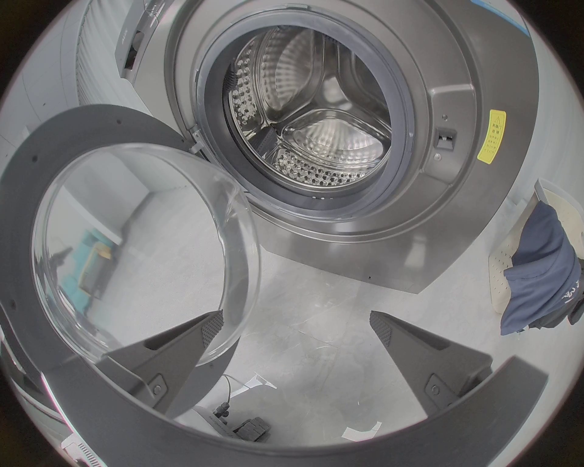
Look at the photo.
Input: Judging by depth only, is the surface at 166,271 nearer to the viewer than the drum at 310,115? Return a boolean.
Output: false
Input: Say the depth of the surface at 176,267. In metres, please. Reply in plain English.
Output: Roughly 0.900 m.
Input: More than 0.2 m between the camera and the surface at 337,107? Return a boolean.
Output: true
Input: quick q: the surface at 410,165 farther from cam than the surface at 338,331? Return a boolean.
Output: false
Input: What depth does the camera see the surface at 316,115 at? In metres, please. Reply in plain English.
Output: 0.398 m from the camera.
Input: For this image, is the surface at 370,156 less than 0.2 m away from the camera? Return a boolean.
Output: false
